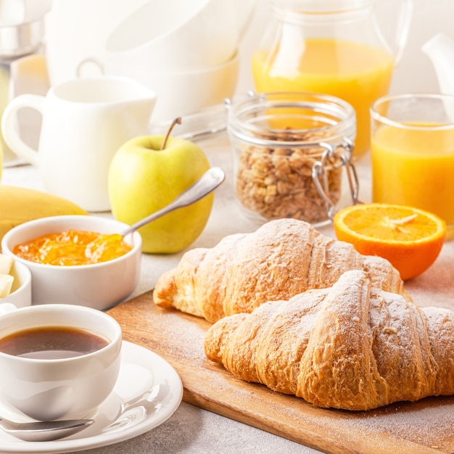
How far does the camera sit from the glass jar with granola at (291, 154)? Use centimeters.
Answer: Approximately 89.1 centimeters.
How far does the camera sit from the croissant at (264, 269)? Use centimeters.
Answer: Approximately 74.5 centimeters.
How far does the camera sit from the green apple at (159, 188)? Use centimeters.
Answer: Approximately 85.9 centimeters.
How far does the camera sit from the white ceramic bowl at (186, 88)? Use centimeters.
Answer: Approximately 103.1 centimeters.
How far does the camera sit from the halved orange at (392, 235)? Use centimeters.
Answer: Approximately 82.5 centimeters.
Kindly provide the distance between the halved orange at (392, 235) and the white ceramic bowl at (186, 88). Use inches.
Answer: Approximately 11.0 inches.
